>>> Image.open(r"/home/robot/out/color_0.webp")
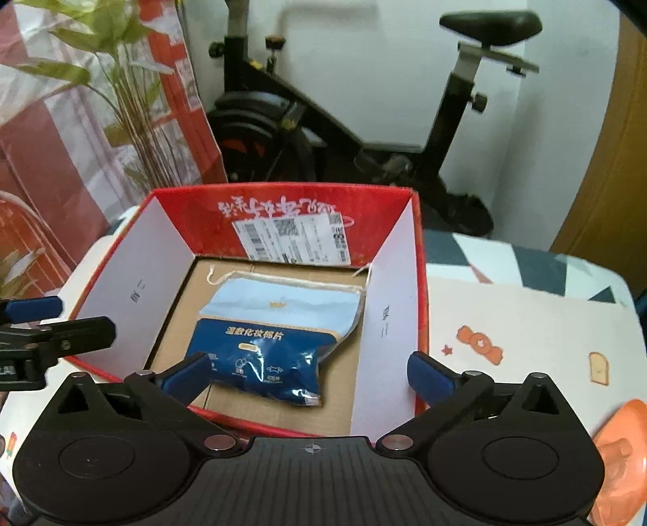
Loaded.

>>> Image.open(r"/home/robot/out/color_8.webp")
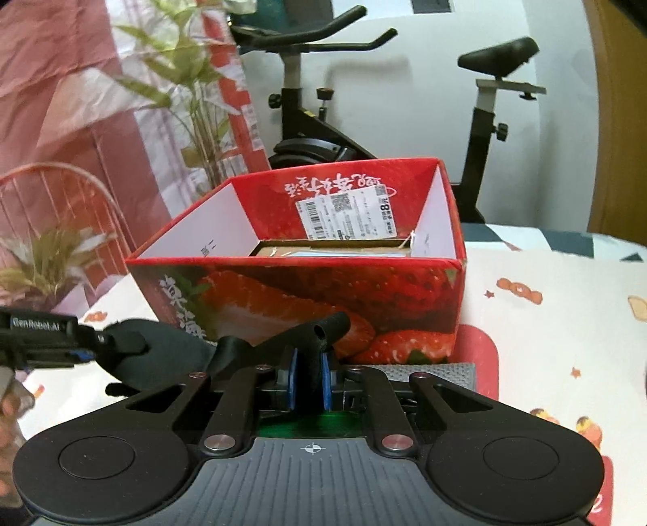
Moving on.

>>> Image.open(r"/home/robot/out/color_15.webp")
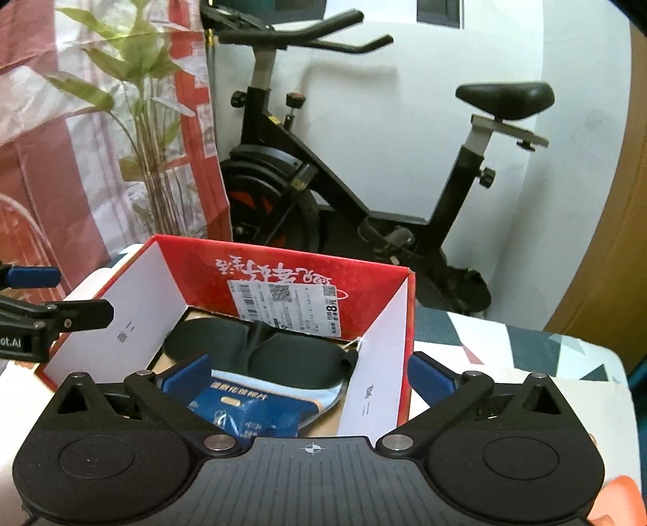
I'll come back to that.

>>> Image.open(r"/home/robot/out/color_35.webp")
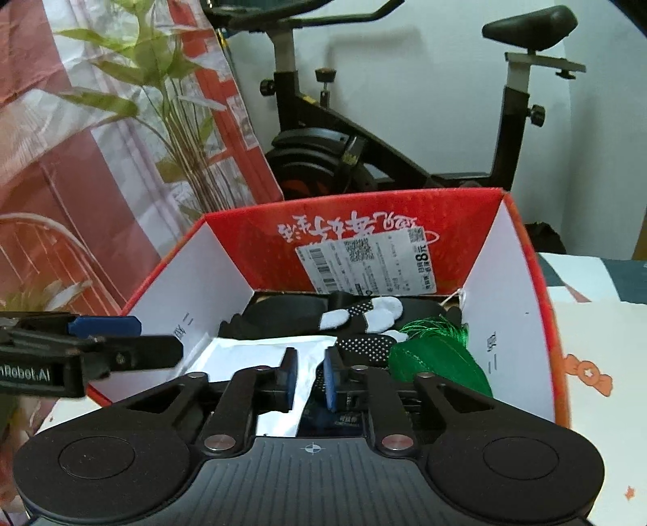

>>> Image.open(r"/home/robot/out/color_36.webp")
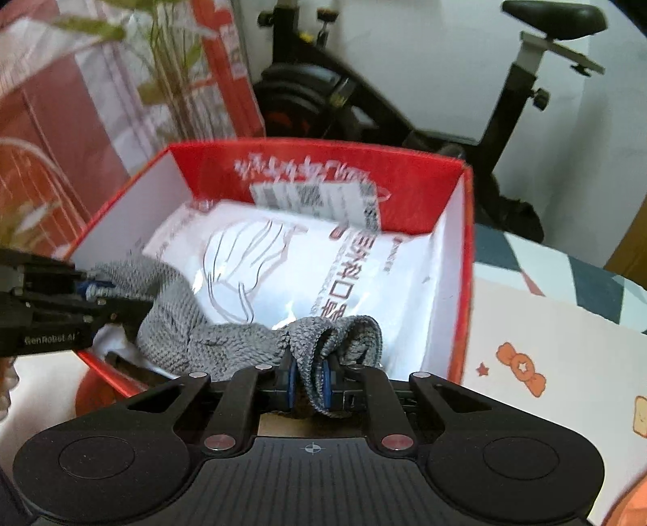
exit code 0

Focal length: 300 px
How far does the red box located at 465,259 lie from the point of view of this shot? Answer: Roughly 14.3 cm.
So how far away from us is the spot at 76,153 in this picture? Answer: Roughly 35.9 cm.
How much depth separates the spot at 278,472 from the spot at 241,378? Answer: Roughly 4.3 cm.
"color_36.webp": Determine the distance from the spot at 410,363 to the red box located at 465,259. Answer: Roughly 6.3 cm.
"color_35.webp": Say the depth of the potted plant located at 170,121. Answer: Roughly 48.9 cm.
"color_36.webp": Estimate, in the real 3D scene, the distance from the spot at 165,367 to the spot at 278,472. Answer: Roughly 15.8 cm.
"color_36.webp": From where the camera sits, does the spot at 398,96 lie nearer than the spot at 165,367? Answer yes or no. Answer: No.
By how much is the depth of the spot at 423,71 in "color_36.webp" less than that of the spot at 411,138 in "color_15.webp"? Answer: 15.2 cm.
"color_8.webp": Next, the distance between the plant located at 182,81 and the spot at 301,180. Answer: Roughly 46.9 cm.
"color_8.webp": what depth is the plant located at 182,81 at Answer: Roughly 54.5 cm.
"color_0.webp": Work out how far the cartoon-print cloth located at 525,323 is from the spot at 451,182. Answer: Roughly 89.3 cm.
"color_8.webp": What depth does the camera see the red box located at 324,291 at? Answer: Roughly 19.8 cm.
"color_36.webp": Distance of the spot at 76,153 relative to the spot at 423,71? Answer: Roughly 91.7 cm.
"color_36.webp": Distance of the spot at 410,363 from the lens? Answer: Roughly 15.4 cm.
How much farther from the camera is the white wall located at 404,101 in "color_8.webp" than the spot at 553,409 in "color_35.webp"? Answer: 81.6 cm.
